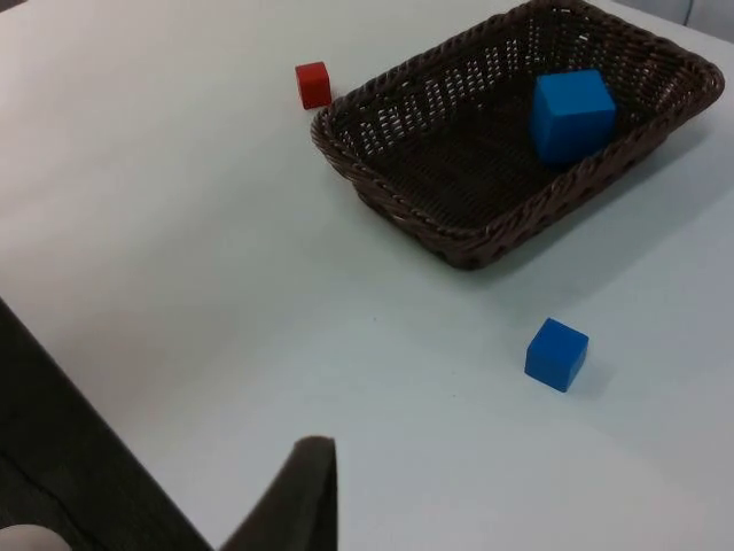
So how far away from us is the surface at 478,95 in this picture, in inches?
24.5
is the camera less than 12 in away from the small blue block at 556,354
No.
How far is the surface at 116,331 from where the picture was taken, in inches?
20.1
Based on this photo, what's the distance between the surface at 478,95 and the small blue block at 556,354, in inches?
11.4
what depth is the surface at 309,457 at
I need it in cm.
10.6
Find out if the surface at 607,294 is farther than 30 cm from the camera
Yes.
